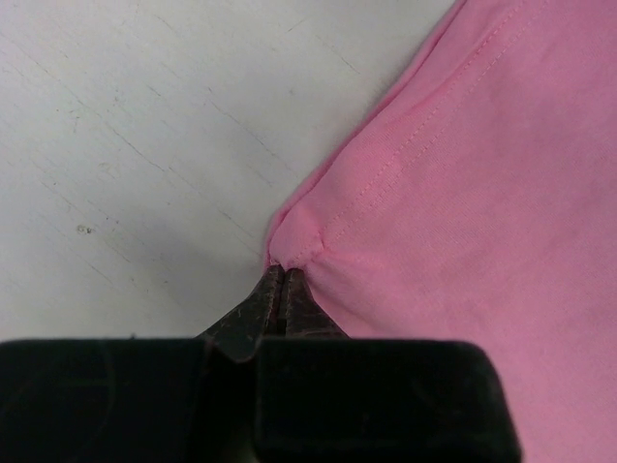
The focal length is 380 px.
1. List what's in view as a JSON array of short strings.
["pink fabric with stitched hem", "scuffed white surface", "black gripper"]
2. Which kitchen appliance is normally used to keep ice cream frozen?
a freezer
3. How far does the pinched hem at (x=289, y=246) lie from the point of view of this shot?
152mm.
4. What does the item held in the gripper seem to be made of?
It looks like a soft woven or knit fabric.
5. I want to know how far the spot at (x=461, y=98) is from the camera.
138mm.
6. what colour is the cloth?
pink
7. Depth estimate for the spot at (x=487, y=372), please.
33mm.
